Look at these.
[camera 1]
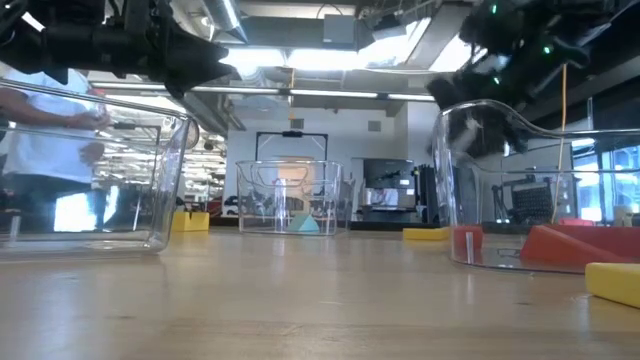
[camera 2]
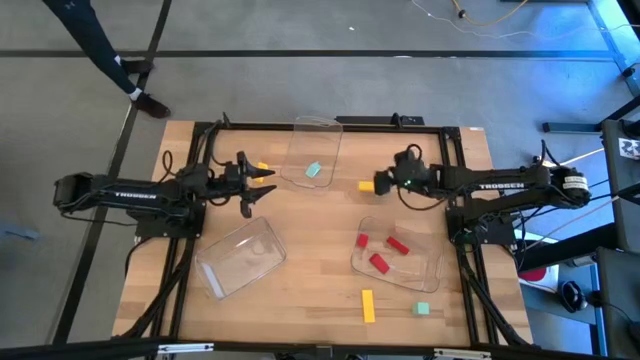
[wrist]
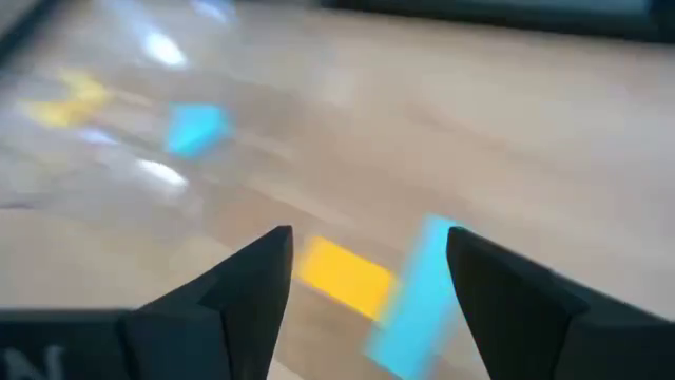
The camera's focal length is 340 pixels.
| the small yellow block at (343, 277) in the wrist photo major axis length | 6.5 cm. |
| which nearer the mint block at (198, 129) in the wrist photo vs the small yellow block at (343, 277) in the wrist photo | The small yellow block. |
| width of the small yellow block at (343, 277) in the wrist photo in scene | 3.3 cm. |
